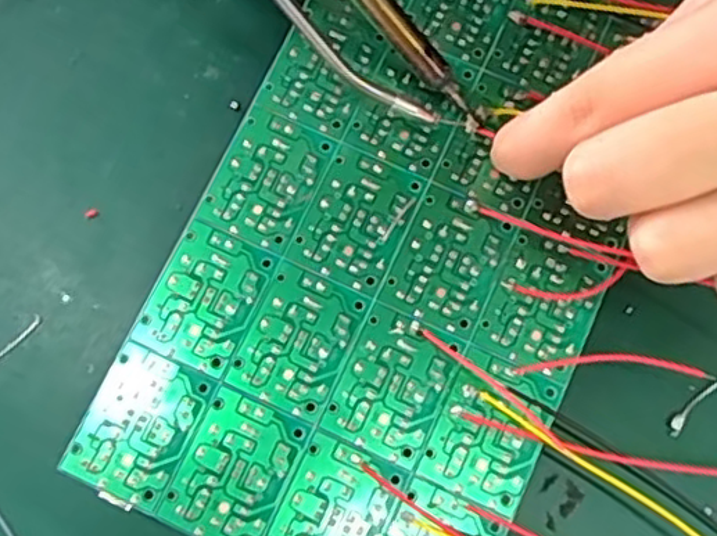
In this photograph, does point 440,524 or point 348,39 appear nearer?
point 440,524

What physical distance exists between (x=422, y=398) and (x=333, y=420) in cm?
2.2

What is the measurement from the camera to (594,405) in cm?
21.1

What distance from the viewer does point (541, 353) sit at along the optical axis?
0.661 feet

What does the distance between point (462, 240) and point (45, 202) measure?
11.4 centimetres

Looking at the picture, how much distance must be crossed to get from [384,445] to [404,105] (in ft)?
0.277

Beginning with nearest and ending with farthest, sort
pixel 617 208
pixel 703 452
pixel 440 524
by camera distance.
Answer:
pixel 617 208, pixel 440 524, pixel 703 452

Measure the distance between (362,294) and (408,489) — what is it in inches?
1.93

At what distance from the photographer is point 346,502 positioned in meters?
0.190

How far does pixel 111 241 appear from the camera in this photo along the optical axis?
219 mm

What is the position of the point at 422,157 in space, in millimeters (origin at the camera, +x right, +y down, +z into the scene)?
(17, -29, 215)

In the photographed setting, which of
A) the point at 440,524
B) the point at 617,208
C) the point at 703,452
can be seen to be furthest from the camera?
the point at 703,452

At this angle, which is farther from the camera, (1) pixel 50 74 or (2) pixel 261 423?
(1) pixel 50 74

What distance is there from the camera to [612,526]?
205 mm

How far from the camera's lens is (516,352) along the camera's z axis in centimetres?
20.1

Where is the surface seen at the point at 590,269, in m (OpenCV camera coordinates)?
(0.058, 0.001, 0.208)

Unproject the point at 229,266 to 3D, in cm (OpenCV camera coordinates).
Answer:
(-3.3, 0.0, 20.4)

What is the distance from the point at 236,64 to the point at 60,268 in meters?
0.076

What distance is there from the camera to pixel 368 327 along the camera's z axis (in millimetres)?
201

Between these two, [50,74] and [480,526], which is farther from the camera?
[50,74]

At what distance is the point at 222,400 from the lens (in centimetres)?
19.5

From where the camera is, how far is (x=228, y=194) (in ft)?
0.685

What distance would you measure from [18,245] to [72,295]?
2.1cm
